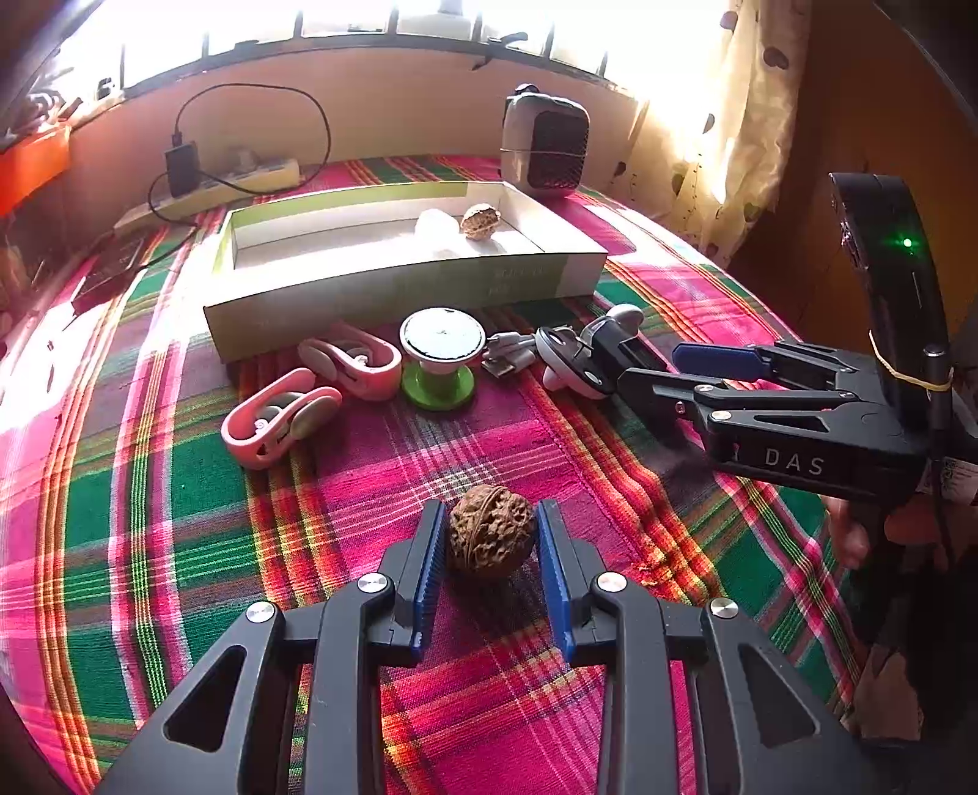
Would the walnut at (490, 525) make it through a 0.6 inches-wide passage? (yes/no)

No.

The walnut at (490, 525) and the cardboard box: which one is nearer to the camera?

The walnut.

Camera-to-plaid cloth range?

Approx. 4.1 inches.

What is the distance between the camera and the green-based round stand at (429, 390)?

Approx. 6.4 inches.

